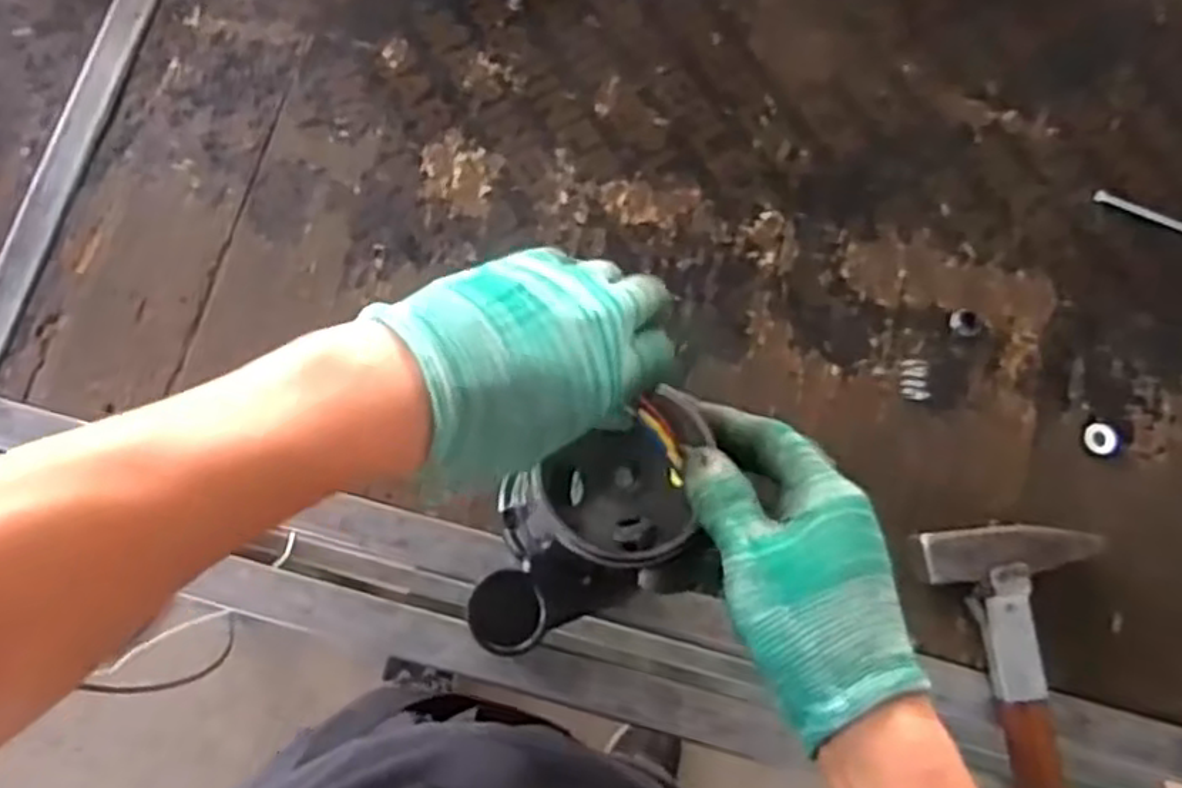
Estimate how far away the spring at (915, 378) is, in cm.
66.5
